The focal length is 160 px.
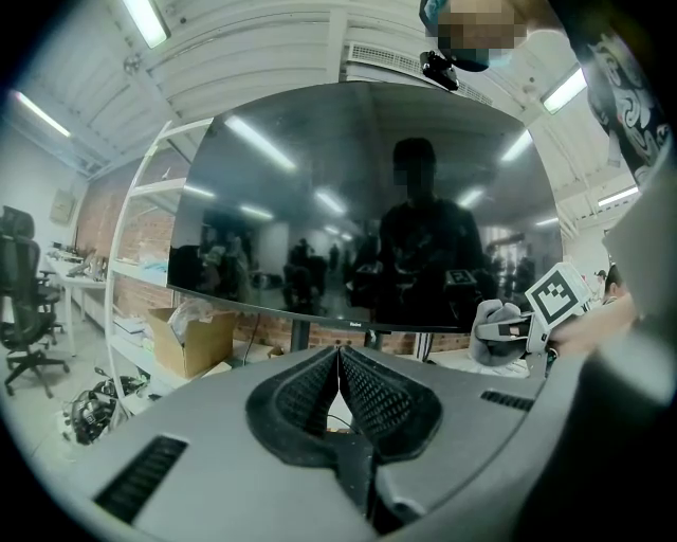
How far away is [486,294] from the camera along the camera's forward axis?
26.3 centimetres

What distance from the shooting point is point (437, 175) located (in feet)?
0.963

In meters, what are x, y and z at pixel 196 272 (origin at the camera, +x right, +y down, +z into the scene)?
(-0.401, 0.012, 0.367)

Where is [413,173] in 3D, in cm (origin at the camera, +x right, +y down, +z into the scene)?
(16.5, -21.0, 30.3)

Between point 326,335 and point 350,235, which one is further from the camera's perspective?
point 326,335

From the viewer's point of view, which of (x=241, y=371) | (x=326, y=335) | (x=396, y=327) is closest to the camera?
(x=241, y=371)

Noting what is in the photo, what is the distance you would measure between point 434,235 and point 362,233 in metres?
0.147

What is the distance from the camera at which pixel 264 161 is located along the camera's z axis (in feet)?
1.189

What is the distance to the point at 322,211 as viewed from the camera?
0.331m

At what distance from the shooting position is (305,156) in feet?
1.137

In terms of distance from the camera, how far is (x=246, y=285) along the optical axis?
1.125 feet

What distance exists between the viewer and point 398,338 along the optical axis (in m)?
1.200

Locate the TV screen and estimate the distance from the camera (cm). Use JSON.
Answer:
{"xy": [360, 201], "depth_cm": 32.0}

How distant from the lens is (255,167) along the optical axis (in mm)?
365

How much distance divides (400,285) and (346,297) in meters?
0.109

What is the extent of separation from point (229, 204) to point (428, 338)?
1462 millimetres

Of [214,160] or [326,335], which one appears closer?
[214,160]

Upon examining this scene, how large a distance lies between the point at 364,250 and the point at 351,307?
0.116 metres
